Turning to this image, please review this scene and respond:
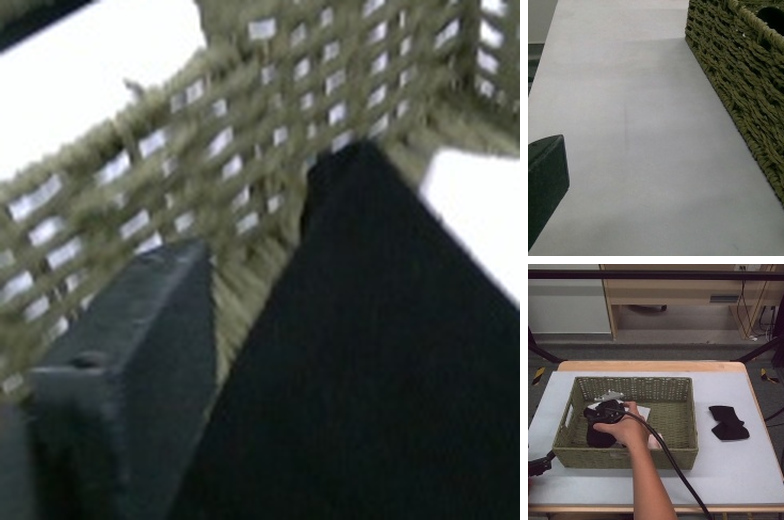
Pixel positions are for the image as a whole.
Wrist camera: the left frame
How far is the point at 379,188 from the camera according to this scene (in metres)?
0.145

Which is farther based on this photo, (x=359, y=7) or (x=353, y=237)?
(x=359, y=7)

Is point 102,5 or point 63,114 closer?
point 63,114

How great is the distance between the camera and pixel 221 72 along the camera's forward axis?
6.30 inches

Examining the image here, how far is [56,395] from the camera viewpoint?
2.78 inches

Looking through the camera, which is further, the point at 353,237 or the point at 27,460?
the point at 353,237

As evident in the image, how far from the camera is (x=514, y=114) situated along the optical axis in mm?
211

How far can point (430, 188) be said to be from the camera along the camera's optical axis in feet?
0.613

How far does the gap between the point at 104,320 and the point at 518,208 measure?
0.128 metres

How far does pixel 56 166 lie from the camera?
14.8 cm

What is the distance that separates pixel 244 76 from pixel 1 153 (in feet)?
0.468

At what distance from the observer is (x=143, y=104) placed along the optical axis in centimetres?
15.3

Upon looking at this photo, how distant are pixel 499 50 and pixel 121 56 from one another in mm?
159

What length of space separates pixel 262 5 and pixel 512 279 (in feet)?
0.287

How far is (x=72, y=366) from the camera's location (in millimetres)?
71

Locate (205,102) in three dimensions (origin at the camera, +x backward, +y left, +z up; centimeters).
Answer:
(-16.0, 1.2, 3.6)

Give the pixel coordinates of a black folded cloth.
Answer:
(398, 450)

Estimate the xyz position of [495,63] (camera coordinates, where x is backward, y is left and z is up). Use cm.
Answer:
(-20.5, -7.2, 6.0)
